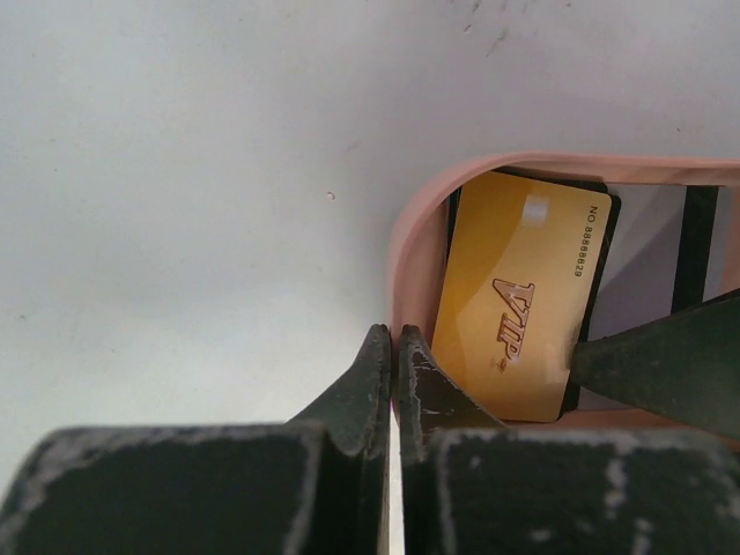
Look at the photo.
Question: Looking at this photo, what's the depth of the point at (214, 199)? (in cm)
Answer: 16.0 centimeters, roughly.

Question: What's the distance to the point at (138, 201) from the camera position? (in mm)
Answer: 156 millimeters, roughly.

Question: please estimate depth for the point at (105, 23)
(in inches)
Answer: Somewhere near 5.8 inches.

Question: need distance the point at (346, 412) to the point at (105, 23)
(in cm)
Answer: Roughly 13.5 centimeters.

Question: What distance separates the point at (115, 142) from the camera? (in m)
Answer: Looks like 0.153 meters.

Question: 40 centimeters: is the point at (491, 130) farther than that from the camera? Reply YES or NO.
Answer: NO

